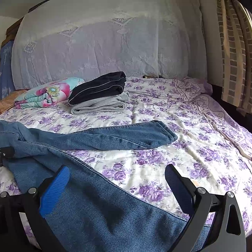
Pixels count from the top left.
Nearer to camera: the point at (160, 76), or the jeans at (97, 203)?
The jeans at (97, 203)

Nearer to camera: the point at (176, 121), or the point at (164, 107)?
The point at (176, 121)

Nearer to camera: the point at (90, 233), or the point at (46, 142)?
The point at (90, 233)

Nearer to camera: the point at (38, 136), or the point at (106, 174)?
The point at (106, 174)

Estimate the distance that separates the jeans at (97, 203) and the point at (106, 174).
6.8 cm

